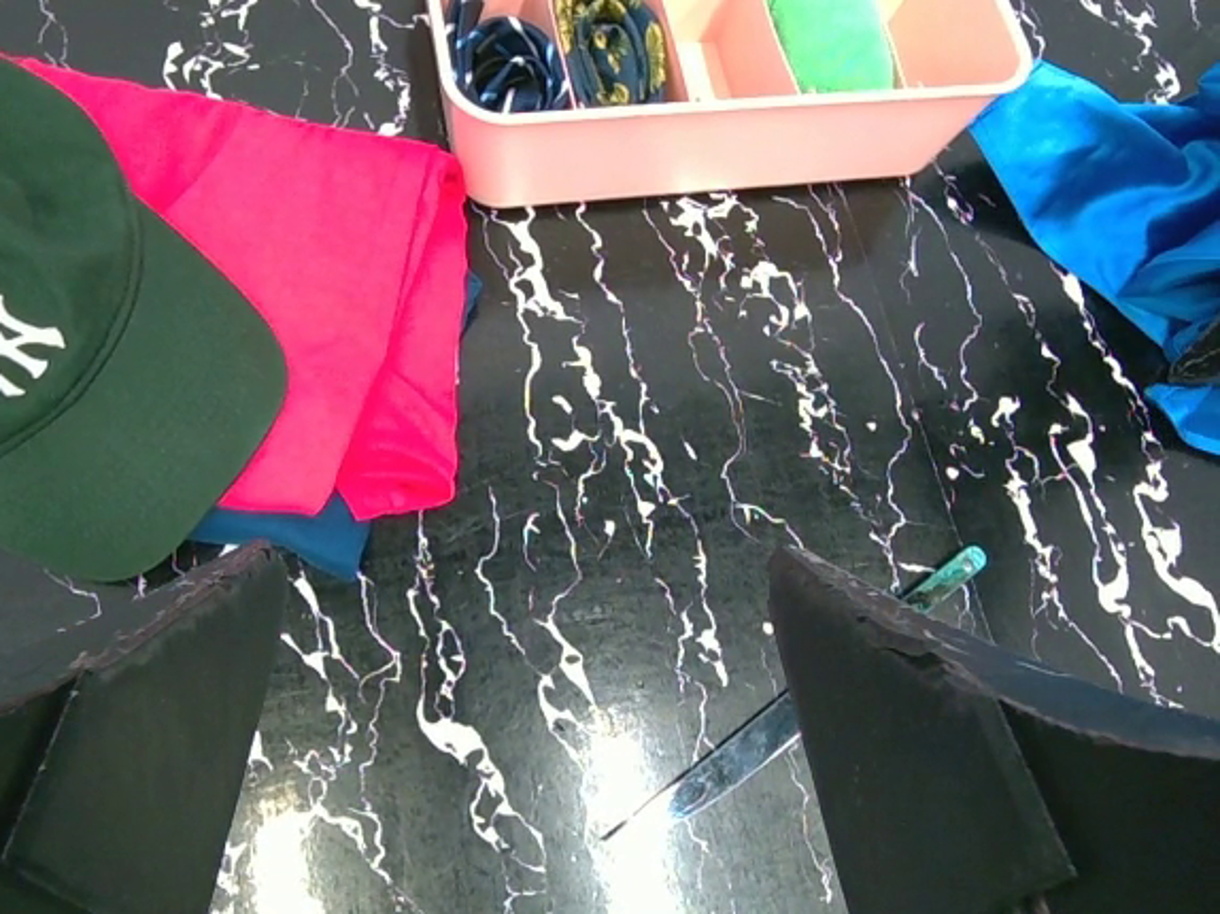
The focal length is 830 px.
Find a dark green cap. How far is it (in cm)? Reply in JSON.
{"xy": [69, 377], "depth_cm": 33.0}
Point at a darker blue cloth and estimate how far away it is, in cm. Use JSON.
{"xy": [1114, 183], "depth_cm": 47.5}
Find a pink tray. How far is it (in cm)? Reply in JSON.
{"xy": [736, 126], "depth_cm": 40.9}
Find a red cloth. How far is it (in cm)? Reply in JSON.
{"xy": [334, 226], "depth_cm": 39.8}
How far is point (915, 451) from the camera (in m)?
0.437
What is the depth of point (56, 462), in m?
0.338
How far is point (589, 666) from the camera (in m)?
0.383
